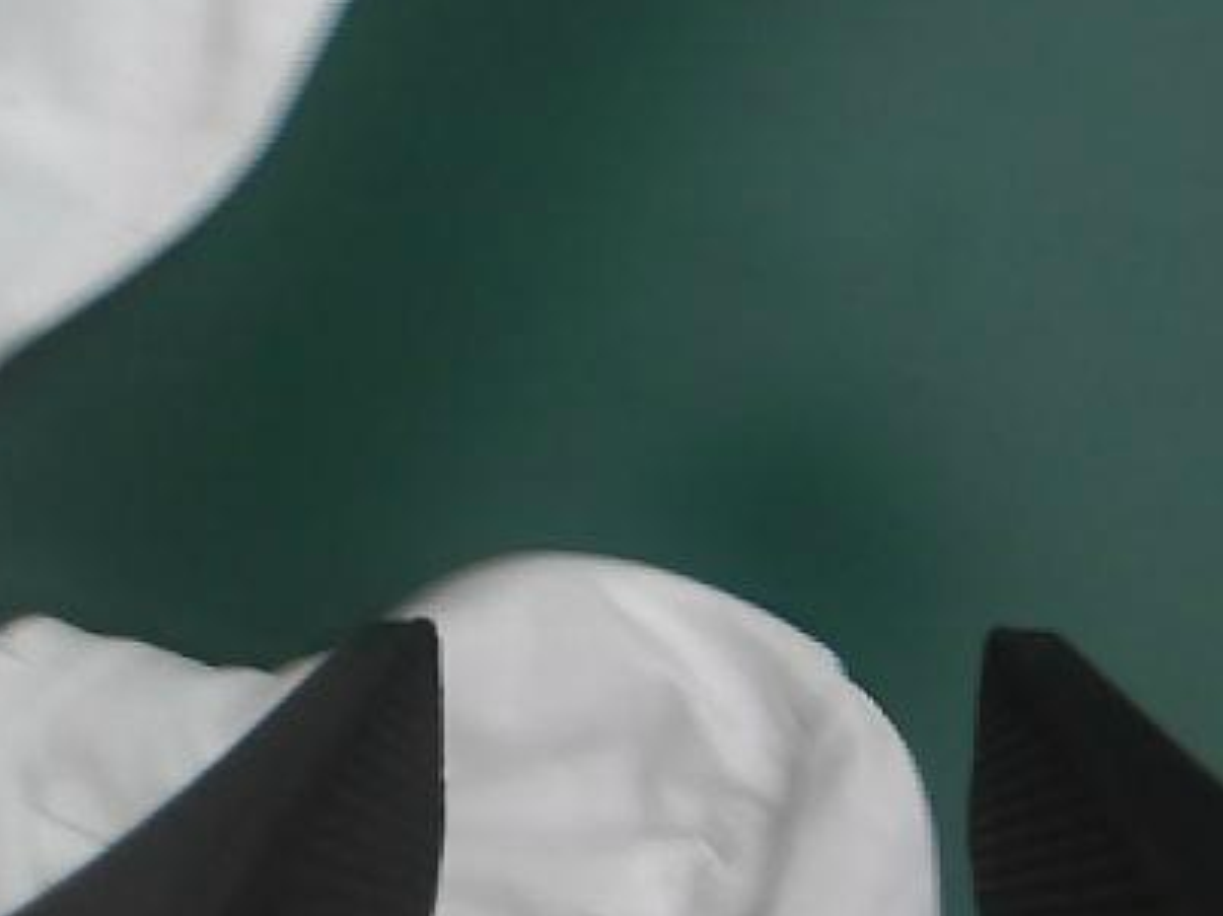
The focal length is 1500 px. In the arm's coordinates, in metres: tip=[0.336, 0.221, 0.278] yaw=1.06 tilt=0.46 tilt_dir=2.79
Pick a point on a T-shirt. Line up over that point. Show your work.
T-shirt: at (56, 44)
Where the gripper would land: (763, 581)
Error right in the image ~ -0.149 m
Error up in the image ~ 0.108 m
Image right, in the arm's axes = (cos(yaw), sin(yaw)) = (cos(1.06), sin(1.06)) = (0.489, 0.872)
Image up, in the arm's axes = (-sin(yaw), cos(yaw)) = (-0.872, 0.489)
Move = error right * image right + error up * image up = -0.149 * (0.489, 0.872) + 0.108 * (-0.872, 0.489) = (-0.167, -0.077) m
New position = tip + move = (0.336, 0.221) + (-0.167, -0.077) = (0.169, 0.144) m
Distance to move = sqrt((-0.167)**2 + (-0.077)**2) = 0.184 m
Lined up before the move (within 0.02 m)? 0.184 >= 0.02, so no
